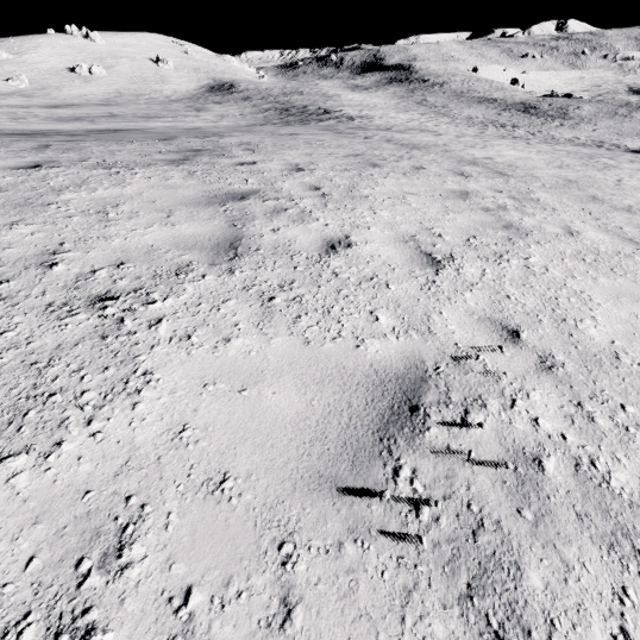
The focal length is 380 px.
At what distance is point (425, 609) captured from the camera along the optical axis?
4.85 feet

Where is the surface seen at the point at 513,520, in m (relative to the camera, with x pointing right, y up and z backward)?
(0.91, -0.93, -1.79)

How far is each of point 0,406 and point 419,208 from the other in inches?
211

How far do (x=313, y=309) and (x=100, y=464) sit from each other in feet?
5.71

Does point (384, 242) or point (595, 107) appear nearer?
point (384, 242)

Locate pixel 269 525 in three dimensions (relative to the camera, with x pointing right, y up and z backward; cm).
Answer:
(-21, -87, -169)

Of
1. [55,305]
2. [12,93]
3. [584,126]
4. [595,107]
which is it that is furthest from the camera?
[12,93]

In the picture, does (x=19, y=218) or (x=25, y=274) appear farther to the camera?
(x=19, y=218)

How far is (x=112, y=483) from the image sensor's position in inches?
70.4

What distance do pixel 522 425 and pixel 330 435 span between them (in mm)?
1188

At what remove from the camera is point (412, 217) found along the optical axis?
17.7 feet

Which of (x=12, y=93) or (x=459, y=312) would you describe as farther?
(x=12, y=93)

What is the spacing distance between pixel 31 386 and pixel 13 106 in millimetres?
66836

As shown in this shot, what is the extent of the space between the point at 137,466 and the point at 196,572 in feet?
1.89

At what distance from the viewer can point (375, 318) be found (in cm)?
310

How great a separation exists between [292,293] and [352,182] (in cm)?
416

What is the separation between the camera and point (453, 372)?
8.61 ft

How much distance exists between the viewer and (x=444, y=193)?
6.77m

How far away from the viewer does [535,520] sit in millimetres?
1798

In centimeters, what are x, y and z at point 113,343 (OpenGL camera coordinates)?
(-133, -14, -256)

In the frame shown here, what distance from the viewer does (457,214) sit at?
18.8 ft

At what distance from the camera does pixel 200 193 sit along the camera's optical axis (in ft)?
17.5

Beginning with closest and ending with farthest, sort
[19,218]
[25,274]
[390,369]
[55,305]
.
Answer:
[390,369]
[55,305]
[25,274]
[19,218]
